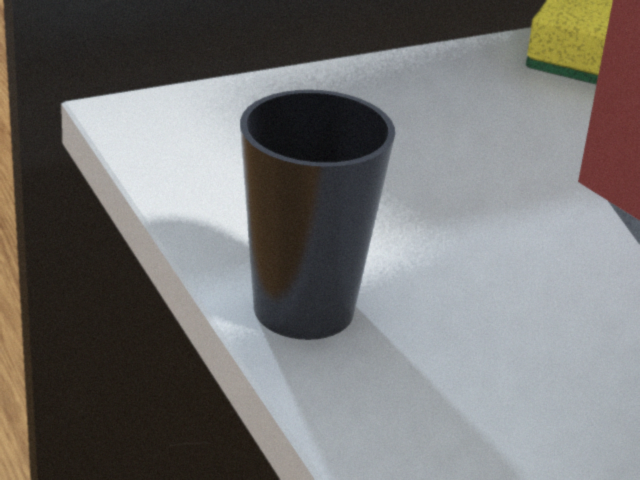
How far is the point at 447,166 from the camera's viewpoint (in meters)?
0.791

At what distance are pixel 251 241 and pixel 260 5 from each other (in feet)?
1.022

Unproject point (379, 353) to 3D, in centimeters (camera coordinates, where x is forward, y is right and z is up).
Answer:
(65.1, 2.6, -5.0)

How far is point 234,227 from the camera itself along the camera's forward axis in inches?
28.64

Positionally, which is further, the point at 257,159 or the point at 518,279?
the point at 518,279

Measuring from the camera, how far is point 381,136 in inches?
24.94

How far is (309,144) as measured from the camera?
25.90 inches

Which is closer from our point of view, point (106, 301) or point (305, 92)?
point (305, 92)

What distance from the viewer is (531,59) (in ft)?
2.930

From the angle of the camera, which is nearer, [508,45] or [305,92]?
[305,92]

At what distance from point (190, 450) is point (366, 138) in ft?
1.669

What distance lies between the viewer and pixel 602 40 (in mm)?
867

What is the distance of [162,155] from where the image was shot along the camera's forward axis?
78.1cm

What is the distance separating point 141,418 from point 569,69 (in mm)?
401

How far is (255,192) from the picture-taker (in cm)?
61.9

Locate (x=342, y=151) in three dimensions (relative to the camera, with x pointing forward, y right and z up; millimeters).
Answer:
(656, 10, 40)

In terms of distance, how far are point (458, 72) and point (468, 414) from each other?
31.8 centimetres

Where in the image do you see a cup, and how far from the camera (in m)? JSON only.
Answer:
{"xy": [311, 205], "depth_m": 0.607}
